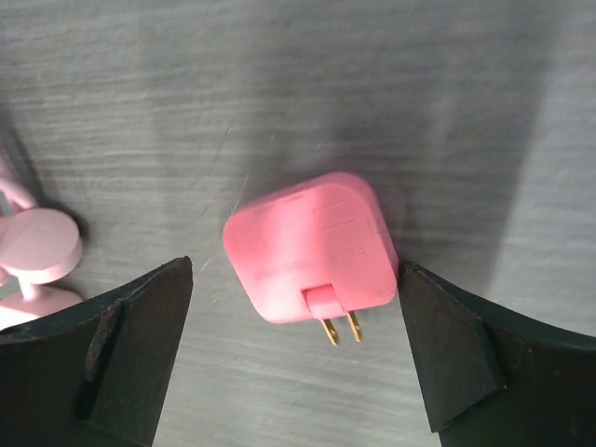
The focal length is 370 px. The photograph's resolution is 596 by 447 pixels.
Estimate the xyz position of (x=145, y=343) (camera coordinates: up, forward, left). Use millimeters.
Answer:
(-35, 106, 45)

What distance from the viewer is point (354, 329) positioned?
0.520 feet

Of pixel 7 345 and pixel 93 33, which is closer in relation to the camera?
pixel 7 345

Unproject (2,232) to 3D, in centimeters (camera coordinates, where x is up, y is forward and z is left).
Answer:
(-0.4, 17.4, 14.3)

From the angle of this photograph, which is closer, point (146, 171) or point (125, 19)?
point (125, 19)

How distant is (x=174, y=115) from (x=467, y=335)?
0.451 ft

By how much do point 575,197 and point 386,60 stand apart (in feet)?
0.26

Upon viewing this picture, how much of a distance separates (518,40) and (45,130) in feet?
0.68

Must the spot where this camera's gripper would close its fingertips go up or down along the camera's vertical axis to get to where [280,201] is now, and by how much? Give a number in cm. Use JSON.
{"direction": "up", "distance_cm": 2.6}

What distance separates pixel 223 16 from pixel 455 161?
0.10 metres

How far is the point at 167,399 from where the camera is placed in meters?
0.24

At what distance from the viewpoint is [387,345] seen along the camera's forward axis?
170mm

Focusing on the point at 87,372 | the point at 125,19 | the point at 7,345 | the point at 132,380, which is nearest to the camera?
the point at 7,345

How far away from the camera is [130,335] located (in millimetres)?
97

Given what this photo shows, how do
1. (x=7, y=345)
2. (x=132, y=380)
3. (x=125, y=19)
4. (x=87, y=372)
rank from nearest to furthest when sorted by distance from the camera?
(x=7, y=345)
(x=87, y=372)
(x=132, y=380)
(x=125, y=19)

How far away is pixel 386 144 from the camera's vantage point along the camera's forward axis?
135 millimetres

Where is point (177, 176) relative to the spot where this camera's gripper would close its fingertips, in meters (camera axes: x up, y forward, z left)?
(0.039, 0.018, 0.053)

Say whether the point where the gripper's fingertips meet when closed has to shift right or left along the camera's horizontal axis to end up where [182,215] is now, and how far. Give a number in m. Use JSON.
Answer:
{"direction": "left", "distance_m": 0.054}

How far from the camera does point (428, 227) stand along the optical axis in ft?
0.47

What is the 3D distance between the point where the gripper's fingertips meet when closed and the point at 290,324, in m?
0.05

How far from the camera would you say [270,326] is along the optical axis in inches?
7.35

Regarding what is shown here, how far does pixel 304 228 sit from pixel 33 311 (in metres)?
0.17

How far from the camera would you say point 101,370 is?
3.30 inches

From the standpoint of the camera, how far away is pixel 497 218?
0.13 metres

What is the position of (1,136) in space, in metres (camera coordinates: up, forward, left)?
(0.046, 0.190, 0.157)

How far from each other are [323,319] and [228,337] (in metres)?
0.07

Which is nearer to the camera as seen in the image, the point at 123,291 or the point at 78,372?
the point at 78,372
